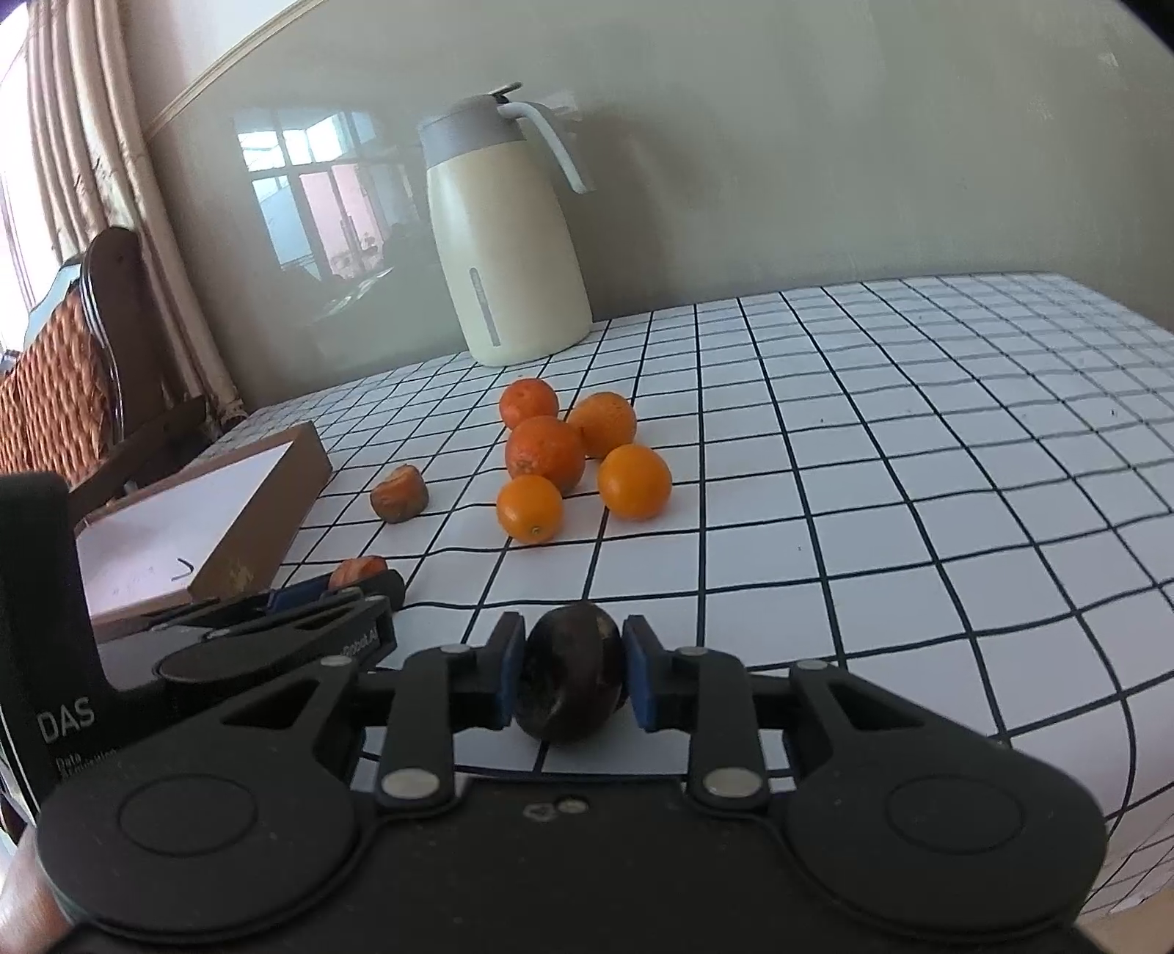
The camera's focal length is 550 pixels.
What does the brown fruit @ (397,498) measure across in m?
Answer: Approximately 0.035 m.
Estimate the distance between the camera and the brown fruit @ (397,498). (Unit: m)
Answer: 0.308 m.
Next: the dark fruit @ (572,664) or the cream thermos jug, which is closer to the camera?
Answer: The dark fruit is nearer the lens.
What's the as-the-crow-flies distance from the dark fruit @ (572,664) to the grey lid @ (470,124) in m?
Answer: roughly 0.486 m
